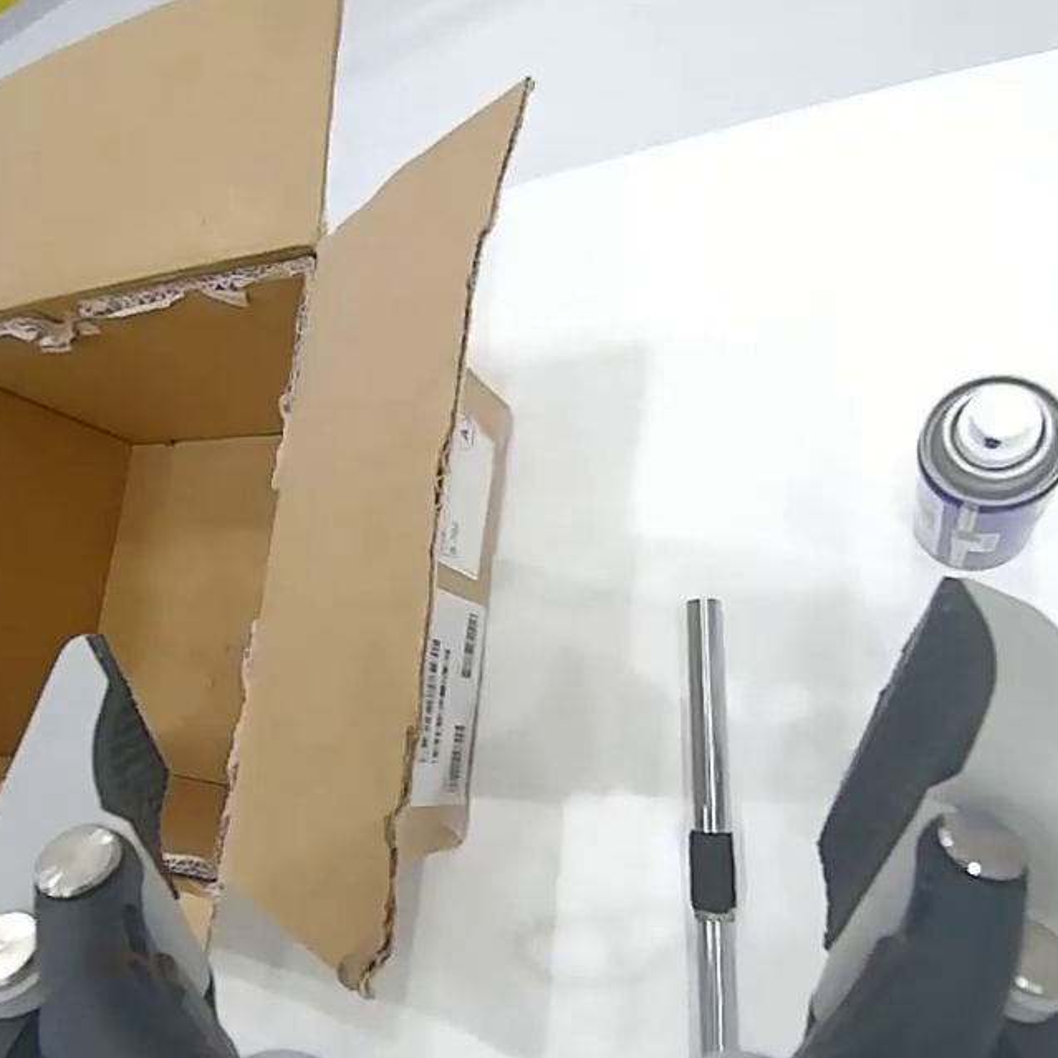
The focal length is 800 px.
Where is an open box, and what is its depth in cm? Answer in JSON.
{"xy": [126, 141], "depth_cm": 33.5}
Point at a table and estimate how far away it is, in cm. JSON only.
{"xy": [1002, 229], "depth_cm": 35.0}
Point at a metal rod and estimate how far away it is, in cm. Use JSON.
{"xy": [711, 739], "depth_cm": 35.9}
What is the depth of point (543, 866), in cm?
38.4
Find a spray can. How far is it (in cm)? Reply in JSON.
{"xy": [989, 467], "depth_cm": 24.1}
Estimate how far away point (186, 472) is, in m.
0.531
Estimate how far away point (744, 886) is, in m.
0.345
